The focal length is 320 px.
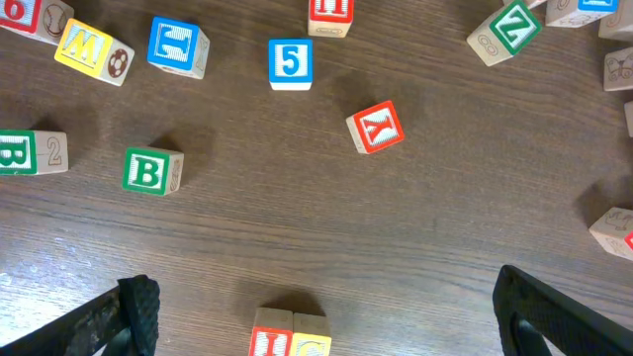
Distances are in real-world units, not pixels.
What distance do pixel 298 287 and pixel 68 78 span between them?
0.242 metres

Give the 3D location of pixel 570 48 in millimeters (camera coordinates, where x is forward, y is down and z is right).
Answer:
(263, -107, 210)

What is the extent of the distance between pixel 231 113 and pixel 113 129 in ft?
0.303

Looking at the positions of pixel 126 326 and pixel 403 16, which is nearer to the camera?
pixel 126 326

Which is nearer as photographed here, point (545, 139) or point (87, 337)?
point (87, 337)

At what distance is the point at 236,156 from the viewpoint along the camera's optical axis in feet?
0.838

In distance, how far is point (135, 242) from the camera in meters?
0.257

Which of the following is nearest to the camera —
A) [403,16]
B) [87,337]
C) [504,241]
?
[87,337]

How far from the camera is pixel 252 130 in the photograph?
25.4 cm

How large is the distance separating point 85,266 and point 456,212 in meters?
0.308

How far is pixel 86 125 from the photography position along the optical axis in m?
0.245

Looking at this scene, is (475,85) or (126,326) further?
(475,85)

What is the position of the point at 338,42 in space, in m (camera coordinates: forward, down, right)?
(0.251, -0.107, 0.017)

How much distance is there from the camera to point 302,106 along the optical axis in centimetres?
25.5

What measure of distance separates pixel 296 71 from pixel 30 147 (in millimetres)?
188

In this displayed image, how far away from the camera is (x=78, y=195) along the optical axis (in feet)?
0.821

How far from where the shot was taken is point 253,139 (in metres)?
0.255

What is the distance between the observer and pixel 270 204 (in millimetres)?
261

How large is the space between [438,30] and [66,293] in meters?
0.367

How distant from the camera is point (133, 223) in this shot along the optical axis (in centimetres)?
25.5

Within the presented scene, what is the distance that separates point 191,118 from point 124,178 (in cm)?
6.6

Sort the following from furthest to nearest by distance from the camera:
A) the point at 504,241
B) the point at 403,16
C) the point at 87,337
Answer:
the point at 504,241, the point at 403,16, the point at 87,337

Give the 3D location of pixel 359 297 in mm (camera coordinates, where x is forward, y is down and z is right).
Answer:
(273, 101, 36)
